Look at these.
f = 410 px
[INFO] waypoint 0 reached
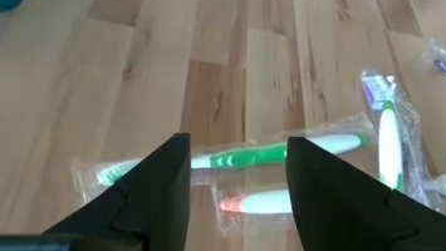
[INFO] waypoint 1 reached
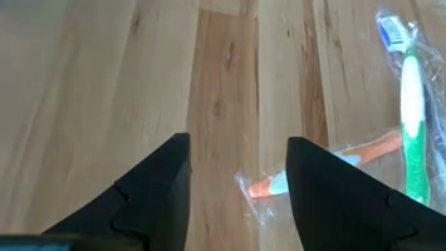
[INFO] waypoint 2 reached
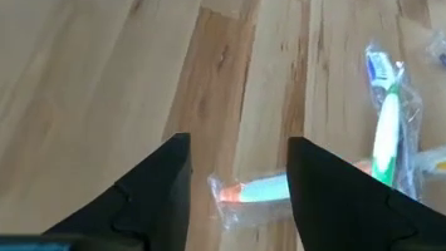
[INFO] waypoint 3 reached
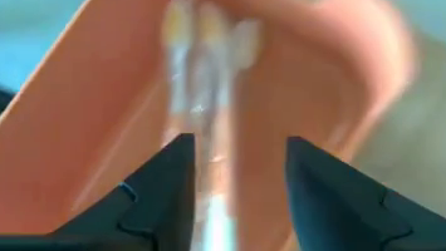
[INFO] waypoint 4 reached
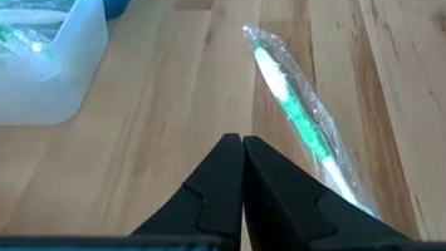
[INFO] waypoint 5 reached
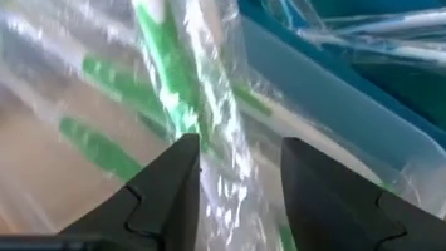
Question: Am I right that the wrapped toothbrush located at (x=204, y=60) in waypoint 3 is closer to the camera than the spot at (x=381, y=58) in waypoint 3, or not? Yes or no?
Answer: No

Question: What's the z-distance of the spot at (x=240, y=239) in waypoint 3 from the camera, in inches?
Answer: The depth is 9.1 inches.

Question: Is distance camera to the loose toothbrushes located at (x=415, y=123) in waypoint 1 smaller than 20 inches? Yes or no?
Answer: Yes

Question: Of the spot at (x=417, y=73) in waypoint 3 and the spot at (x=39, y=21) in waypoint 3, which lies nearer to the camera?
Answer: The spot at (x=417, y=73) in waypoint 3.

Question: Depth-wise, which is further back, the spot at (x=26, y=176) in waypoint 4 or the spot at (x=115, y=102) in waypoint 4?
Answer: The spot at (x=115, y=102) in waypoint 4 sits farther back.

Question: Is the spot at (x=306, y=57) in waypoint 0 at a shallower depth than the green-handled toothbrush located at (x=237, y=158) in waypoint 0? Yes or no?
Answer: No

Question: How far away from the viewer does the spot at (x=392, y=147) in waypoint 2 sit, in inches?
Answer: Roughly 10.6 inches from the viewpoint.

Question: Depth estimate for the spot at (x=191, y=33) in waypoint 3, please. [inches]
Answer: Depth: 9.4 inches.

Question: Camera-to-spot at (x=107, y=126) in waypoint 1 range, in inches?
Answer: Around 9.1 inches.

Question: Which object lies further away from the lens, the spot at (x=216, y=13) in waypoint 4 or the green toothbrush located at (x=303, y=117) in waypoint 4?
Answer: It would be the spot at (x=216, y=13) in waypoint 4.

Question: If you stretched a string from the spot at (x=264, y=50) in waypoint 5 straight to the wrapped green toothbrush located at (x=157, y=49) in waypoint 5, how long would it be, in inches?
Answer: Roughly 2.3 inches in a straight line.

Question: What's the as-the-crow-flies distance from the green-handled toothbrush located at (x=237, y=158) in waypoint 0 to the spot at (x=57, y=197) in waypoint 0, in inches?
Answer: Around 4.4 inches, point to point.

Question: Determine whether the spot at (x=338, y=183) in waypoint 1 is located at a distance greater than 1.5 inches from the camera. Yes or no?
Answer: Yes

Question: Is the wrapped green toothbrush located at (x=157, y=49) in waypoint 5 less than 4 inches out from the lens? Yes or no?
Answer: No

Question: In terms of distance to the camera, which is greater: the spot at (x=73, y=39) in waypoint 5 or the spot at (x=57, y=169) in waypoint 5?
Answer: That would be the spot at (x=57, y=169) in waypoint 5.

